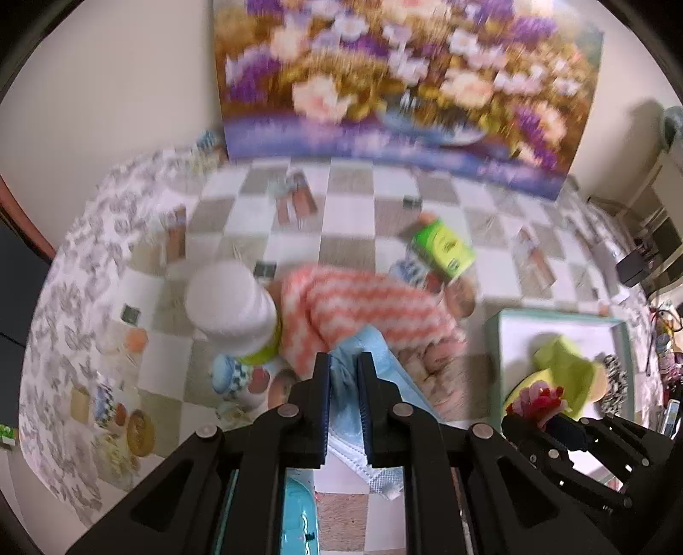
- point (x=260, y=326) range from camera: 17cm.
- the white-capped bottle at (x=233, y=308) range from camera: 15cm.
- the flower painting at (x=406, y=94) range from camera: 27cm.
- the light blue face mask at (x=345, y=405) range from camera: 11cm.
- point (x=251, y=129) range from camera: 32cm.
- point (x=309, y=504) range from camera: 11cm.
